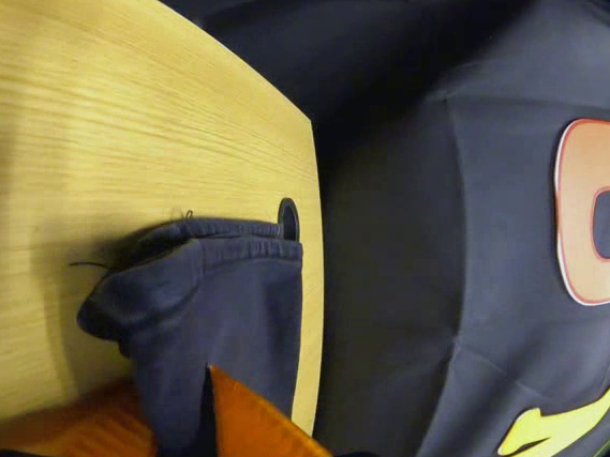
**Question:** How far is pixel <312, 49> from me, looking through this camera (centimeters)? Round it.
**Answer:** 44 centimeters

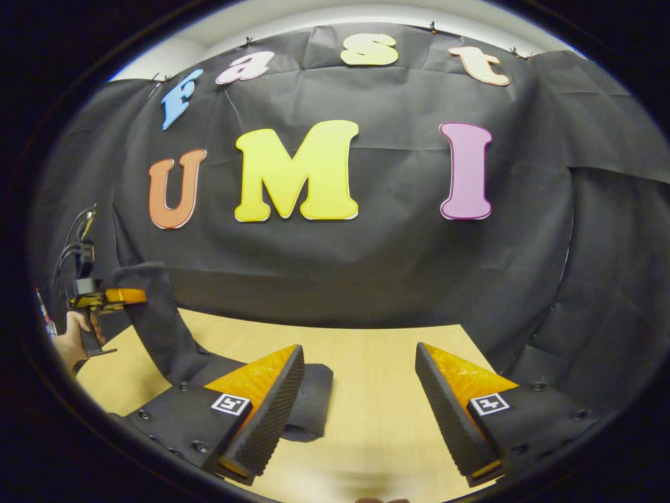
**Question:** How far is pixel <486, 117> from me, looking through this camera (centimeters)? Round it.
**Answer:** 44 centimeters

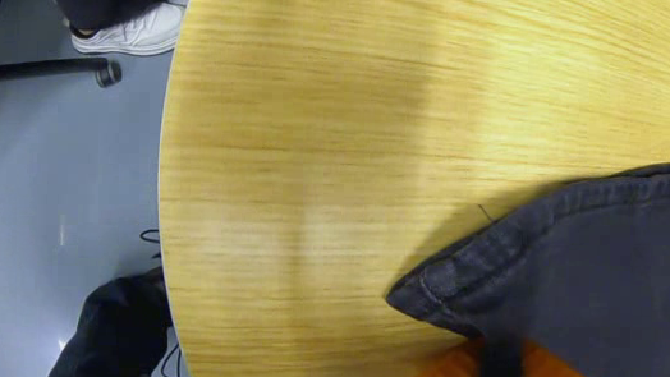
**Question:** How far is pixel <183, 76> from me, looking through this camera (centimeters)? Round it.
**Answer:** 11 centimeters

